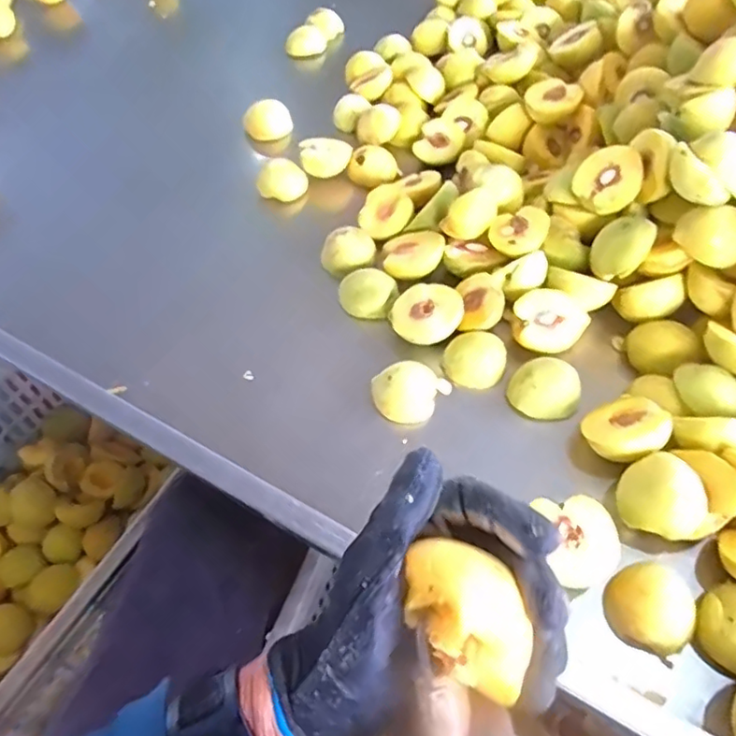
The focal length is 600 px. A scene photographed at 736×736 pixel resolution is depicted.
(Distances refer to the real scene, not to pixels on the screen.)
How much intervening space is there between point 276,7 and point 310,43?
522mm

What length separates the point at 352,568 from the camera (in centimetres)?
27.5

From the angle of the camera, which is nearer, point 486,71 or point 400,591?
point 400,591

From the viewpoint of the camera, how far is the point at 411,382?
54.6 centimetres

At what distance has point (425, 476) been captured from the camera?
272mm

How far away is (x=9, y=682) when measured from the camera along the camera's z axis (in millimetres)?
548

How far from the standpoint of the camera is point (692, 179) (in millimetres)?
505

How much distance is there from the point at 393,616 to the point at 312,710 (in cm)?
5.7

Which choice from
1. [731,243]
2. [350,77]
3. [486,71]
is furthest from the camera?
[350,77]

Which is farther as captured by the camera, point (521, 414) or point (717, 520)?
point (521, 414)

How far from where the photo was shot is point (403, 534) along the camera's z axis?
0.266m

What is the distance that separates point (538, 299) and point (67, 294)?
853 mm

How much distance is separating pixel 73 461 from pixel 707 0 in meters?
0.979

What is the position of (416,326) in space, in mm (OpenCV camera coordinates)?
(47, -40, 576)

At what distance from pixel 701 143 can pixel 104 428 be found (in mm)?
870

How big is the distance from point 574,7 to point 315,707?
979 mm

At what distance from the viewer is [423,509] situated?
0.891ft

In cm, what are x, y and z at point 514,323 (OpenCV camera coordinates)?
(14.3, -4.4, 57.9)

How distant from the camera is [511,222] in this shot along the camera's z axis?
2.005ft

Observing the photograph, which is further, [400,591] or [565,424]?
[565,424]

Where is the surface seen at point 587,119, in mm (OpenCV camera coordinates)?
(251, -283, 679)

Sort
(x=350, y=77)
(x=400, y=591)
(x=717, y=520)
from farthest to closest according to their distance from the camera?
(x=350, y=77), (x=717, y=520), (x=400, y=591)

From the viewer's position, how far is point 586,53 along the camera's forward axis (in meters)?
0.766
